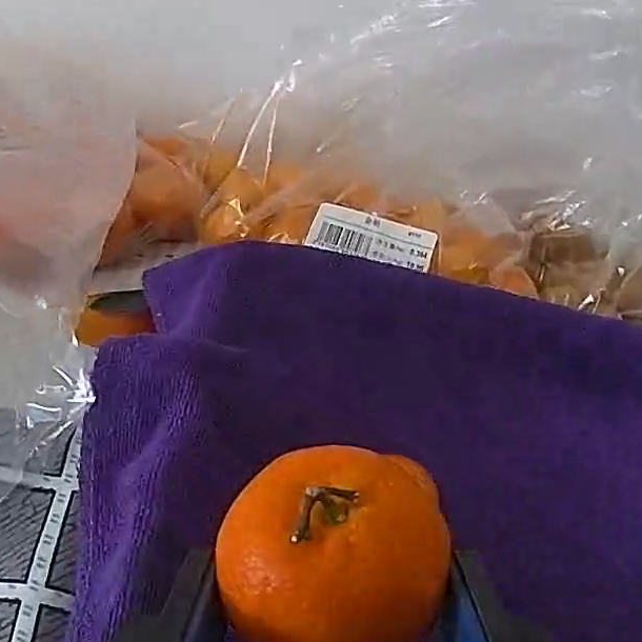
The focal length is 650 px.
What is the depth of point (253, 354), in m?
0.21
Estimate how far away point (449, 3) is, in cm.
25.4
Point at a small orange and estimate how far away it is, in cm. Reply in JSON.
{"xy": [334, 543], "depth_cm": 9.9}
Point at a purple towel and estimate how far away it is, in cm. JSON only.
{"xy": [638, 486], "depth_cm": 24.0}
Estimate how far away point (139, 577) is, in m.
0.14
